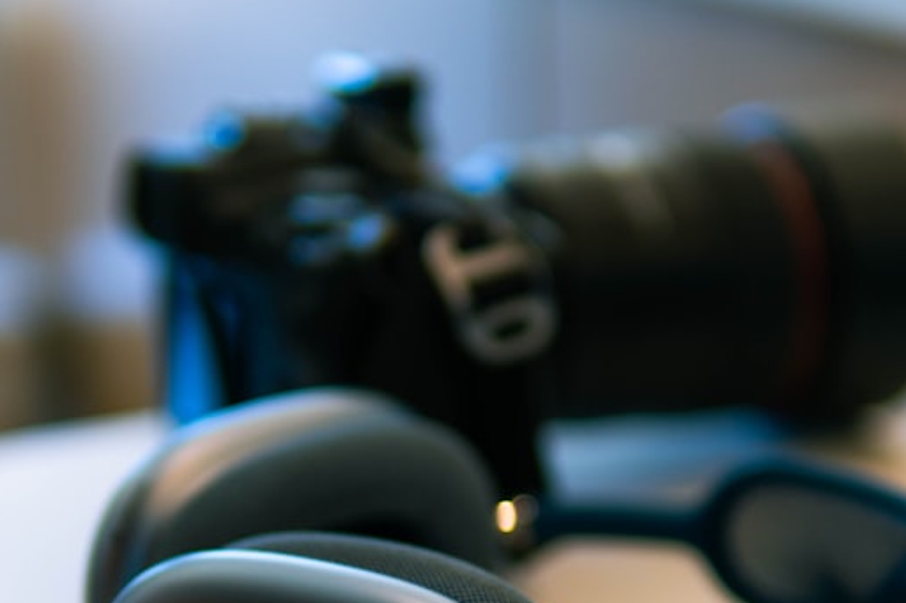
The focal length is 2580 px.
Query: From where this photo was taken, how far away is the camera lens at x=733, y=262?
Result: Approximately 74.6cm
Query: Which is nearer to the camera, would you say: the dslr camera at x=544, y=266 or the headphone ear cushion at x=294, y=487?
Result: The headphone ear cushion
